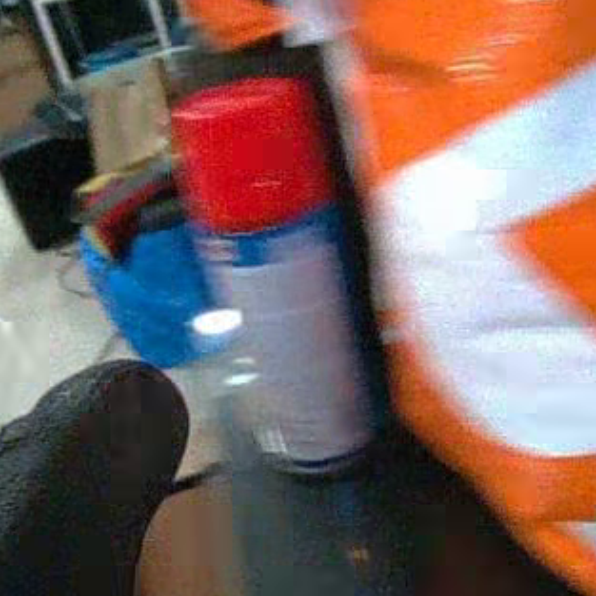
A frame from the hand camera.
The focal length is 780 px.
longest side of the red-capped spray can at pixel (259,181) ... 20.8 cm
